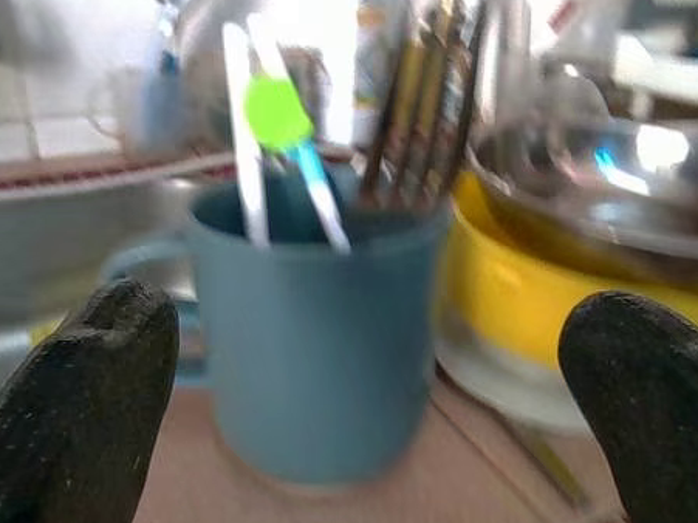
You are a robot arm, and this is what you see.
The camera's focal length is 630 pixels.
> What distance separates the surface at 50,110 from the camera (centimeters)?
57.4cm
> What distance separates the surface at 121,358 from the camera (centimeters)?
7.6cm
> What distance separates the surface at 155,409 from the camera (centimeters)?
9.1cm
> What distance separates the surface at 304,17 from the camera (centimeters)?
59.9cm
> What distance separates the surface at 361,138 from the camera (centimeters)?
62.6cm
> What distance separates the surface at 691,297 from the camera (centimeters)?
21.1cm
